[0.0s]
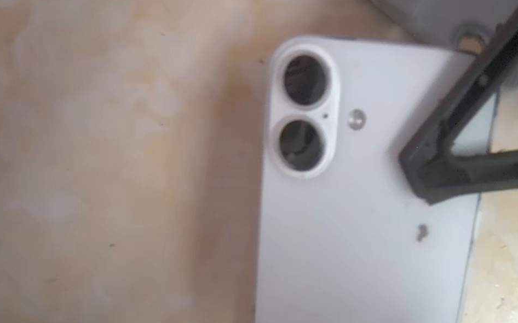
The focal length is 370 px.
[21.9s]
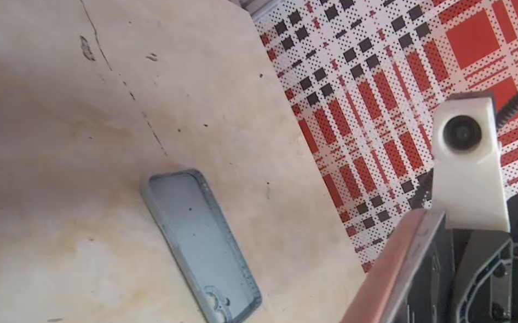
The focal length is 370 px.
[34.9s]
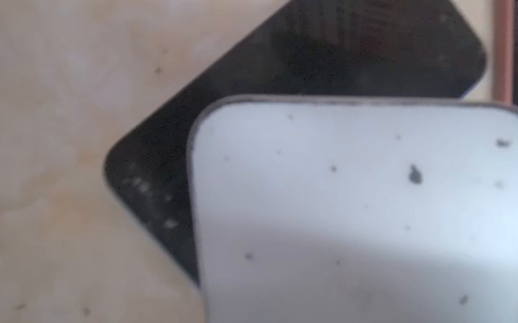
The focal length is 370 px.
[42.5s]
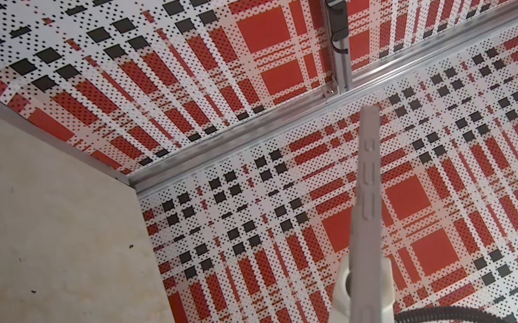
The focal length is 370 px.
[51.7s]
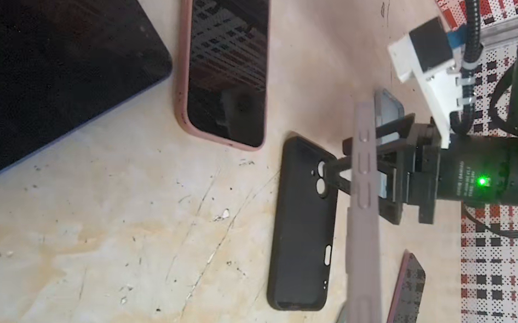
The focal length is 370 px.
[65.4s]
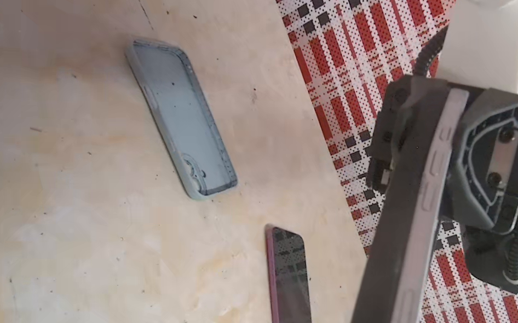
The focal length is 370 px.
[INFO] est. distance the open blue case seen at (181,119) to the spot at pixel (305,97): 0.328 meters
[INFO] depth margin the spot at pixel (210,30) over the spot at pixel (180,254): 0.169 meters
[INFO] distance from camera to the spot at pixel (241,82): 0.536 meters
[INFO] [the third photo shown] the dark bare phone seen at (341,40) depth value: 0.151 meters
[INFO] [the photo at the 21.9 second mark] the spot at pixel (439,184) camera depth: 0.203 meters
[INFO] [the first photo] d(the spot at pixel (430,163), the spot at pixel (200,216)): 0.114 meters
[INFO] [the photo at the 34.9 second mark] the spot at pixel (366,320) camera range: 0.075 meters
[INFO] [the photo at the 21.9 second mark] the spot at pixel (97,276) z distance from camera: 0.288 meters
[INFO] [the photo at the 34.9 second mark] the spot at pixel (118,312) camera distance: 0.149 meters
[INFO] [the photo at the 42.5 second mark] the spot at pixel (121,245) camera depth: 0.638 meters
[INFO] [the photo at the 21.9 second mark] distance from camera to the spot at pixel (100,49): 0.398 meters
